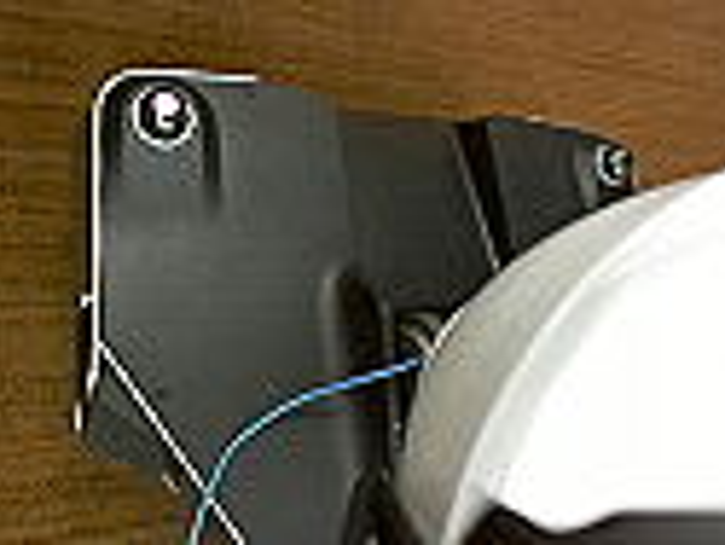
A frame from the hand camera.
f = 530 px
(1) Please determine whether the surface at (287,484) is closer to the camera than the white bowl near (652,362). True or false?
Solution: false
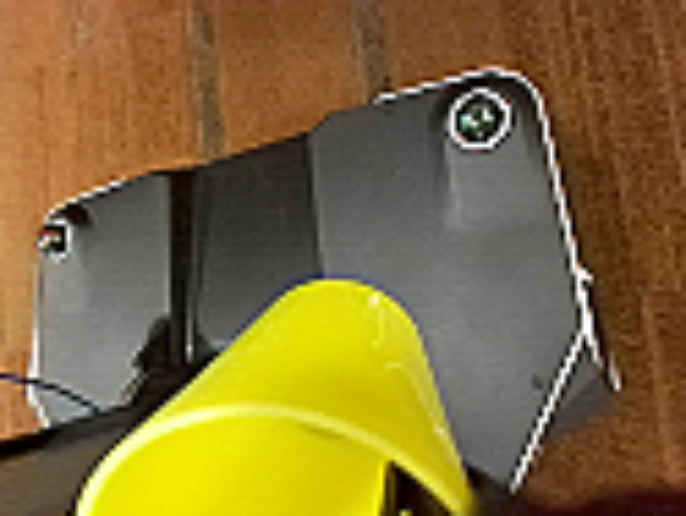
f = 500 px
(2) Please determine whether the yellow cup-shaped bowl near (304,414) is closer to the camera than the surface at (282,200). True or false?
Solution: true
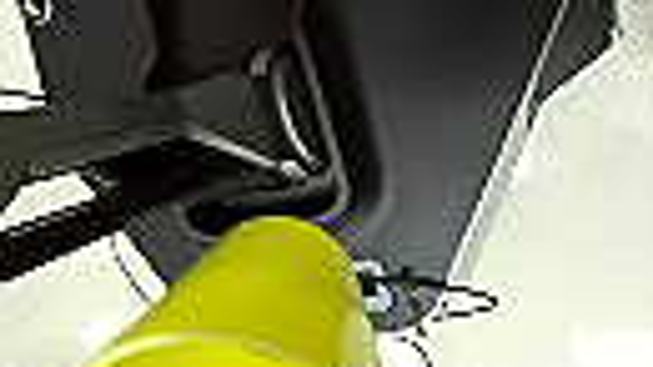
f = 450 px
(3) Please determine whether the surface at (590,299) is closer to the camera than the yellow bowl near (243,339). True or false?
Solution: false
